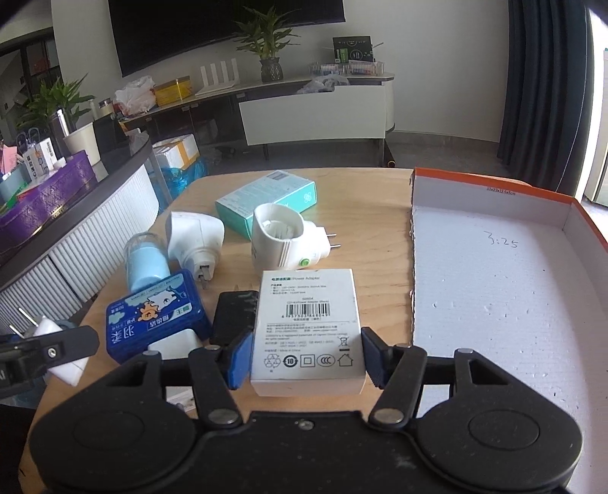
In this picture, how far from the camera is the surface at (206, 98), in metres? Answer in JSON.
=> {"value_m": 1.126}
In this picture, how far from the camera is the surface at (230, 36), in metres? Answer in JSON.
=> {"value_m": 1.060}
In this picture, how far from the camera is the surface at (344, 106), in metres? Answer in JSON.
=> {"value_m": 0.967}
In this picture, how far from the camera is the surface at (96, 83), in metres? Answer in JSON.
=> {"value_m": 1.229}
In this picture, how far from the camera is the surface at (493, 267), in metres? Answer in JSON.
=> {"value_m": 0.217}
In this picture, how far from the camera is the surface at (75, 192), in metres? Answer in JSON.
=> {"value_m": 0.379}
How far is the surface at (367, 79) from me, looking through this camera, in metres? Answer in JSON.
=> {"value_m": 0.954}
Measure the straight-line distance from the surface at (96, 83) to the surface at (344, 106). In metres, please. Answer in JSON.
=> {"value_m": 1.736}
